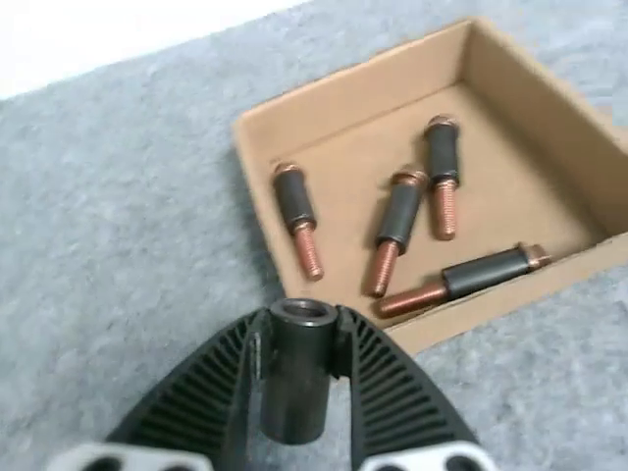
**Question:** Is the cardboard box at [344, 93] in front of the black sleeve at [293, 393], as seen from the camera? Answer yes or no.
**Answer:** no

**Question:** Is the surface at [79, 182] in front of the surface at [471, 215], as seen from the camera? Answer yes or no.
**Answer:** no

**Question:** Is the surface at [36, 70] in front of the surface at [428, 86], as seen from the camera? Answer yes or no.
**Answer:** no

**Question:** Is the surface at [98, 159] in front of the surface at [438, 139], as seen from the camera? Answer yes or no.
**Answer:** no

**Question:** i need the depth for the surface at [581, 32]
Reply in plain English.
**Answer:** About 0.291 meters.

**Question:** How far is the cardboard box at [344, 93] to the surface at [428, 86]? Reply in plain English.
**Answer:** Roughly 0.056 meters.

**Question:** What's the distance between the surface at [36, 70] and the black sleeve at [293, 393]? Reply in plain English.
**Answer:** They're about 0.425 meters apart.

